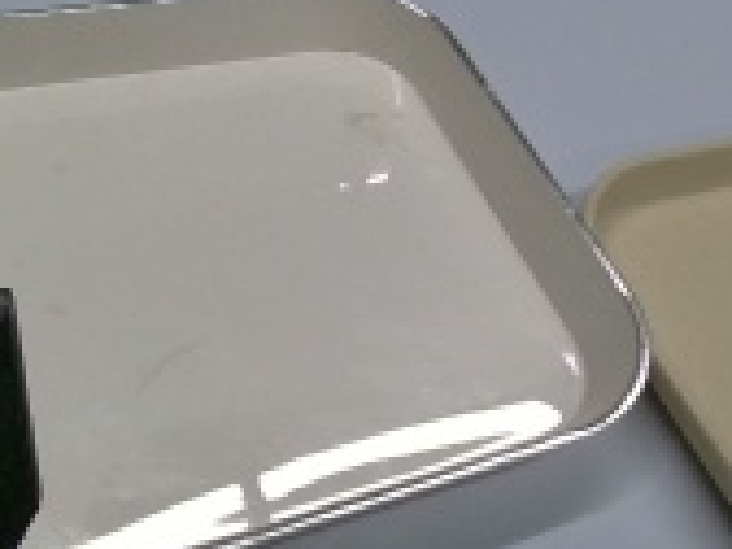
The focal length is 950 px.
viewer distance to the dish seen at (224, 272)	21.7 centimetres.
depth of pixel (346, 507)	17.4 centimetres.
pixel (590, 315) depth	21.5 centimetres.
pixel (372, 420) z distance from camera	19.7 centimetres.
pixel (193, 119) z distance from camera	24.7 centimetres.
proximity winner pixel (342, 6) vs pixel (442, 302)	Pixel (442, 302).
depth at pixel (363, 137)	25.2 centimetres.
